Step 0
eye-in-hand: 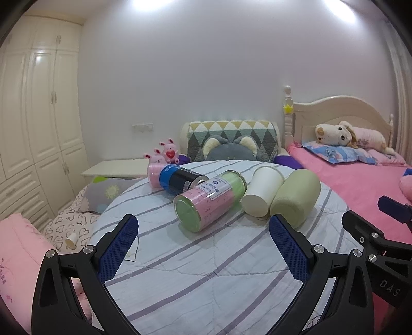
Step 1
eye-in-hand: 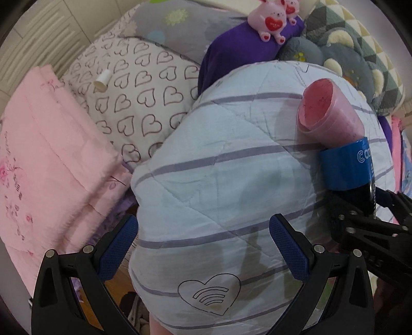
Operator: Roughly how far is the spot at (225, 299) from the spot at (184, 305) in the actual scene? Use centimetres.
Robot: 4.4 centimeters
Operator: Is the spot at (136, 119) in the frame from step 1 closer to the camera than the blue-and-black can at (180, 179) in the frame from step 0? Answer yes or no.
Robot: No
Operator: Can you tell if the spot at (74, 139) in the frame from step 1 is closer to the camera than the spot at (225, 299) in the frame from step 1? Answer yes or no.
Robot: No
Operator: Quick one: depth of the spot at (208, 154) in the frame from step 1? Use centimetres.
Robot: 13.8 centimeters
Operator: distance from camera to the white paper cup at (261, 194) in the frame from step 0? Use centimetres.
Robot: 24.7 centimeters
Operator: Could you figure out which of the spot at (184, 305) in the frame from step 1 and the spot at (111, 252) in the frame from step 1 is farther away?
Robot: The spot at (184, 305) in the frame from step 1
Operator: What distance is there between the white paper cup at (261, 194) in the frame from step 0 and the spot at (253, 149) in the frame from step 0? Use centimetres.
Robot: 80.3 centimeters
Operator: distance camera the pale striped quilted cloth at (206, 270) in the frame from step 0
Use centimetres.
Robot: 17.1 centimeters
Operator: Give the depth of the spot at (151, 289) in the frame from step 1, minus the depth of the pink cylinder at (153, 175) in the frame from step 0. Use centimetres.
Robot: -24.4 centimeters
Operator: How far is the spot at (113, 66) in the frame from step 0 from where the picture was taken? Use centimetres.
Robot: 116.4 centimeters
